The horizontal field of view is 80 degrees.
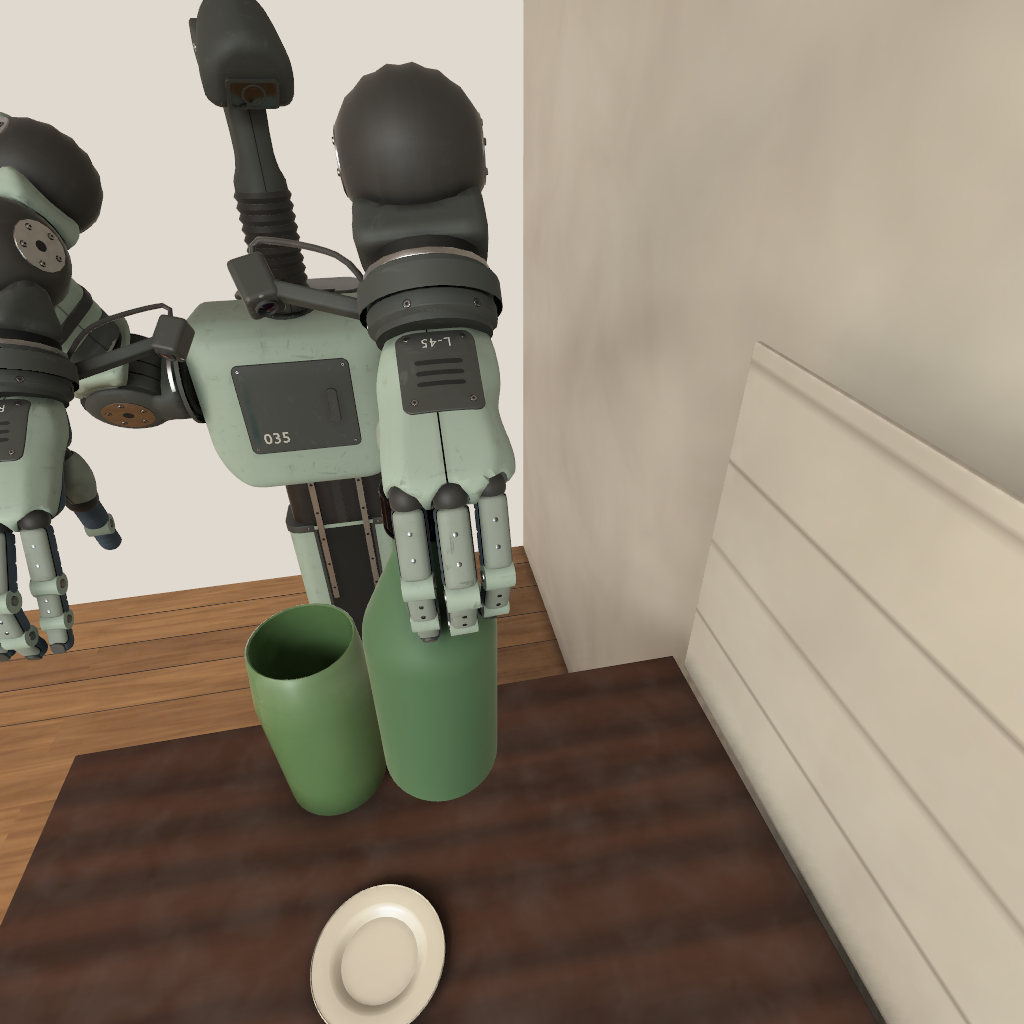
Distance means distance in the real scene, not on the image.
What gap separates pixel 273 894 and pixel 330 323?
24.95 inches

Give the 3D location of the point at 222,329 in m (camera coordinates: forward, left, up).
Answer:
(0.757, 0.363, 0.229)

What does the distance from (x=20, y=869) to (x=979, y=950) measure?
1.892 metres

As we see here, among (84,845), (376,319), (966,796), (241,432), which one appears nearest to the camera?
(376,319)

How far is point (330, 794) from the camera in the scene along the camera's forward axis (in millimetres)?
589

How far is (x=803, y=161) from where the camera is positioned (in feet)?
1.950

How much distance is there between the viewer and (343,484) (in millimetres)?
1090

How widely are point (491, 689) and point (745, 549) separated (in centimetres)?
35.5

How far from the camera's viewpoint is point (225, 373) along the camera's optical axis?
757 mm

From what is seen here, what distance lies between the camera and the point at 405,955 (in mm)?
506

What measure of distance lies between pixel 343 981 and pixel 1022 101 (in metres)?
0.805

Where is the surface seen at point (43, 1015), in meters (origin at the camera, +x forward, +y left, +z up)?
(0.479, 0.372, -0.400)

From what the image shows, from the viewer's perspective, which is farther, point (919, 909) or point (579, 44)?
point (579, 44)

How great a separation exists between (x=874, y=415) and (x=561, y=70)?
1.240 meters

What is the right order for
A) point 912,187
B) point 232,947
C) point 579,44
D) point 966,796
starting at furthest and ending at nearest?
point 579,44, point 232,947, point 912,187, point 966,796

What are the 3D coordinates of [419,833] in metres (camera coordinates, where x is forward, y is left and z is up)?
(0.596, 0.091, -0.318)

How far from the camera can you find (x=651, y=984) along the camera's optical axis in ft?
1.615

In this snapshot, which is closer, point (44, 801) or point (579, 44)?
point (579, 44)

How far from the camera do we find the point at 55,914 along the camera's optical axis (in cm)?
53.9

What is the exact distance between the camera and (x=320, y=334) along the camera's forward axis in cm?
76.9

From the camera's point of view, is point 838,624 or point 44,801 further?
point 44,801

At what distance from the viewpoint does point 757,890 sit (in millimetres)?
550

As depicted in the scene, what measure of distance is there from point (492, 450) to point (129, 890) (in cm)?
59.6
